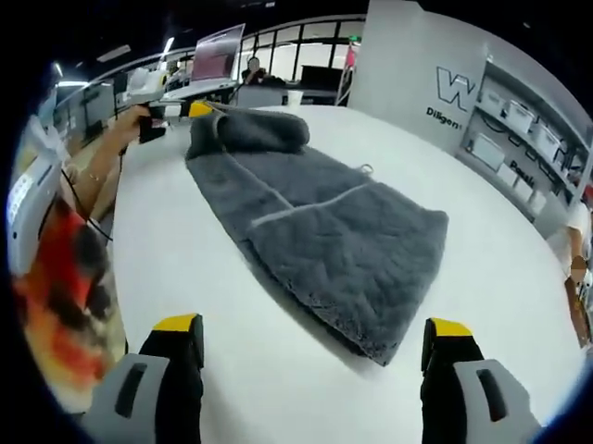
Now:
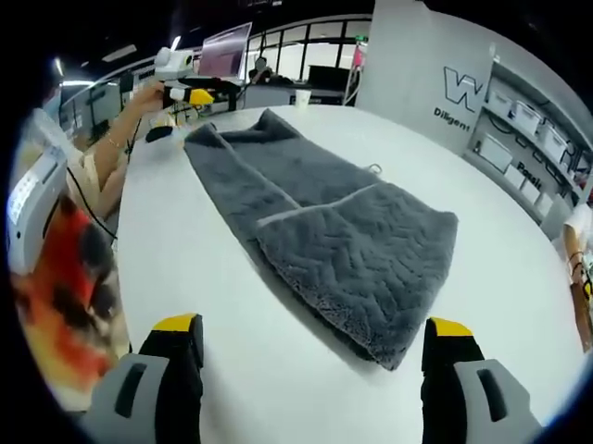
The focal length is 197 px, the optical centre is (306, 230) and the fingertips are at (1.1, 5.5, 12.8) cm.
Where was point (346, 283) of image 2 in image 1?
[337, 281]
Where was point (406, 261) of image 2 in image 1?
[396, 258]
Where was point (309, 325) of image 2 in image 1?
[303, 322]
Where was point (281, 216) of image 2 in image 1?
[274, 217]
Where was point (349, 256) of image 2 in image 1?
[341, 255]
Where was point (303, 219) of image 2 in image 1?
[295, 219]
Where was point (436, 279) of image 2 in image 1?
[427, 275]
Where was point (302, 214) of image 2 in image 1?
[294, 214]
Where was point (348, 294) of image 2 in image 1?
[340, 292]
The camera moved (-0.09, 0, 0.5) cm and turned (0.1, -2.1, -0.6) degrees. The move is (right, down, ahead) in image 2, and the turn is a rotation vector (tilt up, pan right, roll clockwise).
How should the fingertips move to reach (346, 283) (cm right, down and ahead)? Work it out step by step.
In image 1: (337, 281)
Lens distortion: small
With the camera's turn undone = (337, 281) rotated by (-0.1, 2.1, 0.6) degrees = (344, 282)
Parallax in x = 344 − 346 = -2 px, too small to triangulate
Depth ≈ 14.7 cm
Right of the camera ≈ 3.0 cm
Down from the camera ≈ 4.2 cm
Offset = (right, down, depth) − fingertips = (3.0, 4.2, 14.7) − (1.1, 5.5, 12.8) = (1.9, -1.3, 1.9) cm
Between the fingers? no
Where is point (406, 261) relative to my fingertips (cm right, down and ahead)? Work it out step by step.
In image 1: (396, 258)
Lens distortion: small
With the camera's turn undone = (396, 258) rotated by (-0.1, 2.1, 0.6) degrees = (405, 260)
Parallax in x = 405 − 406 = -1 px, too small to triangulate
Depth ≈ 17.9 cm
Right of the camera ≈ 10.0 cm
Down from the camera ≈ 3.2 cm
Offset = (right, down, depth) − fingertips = (10.0, 3.2, 17.9) − (1.1, 5.5, 12.8) = (8.9, -2.3, 5.1) cm
Between the fingers? no
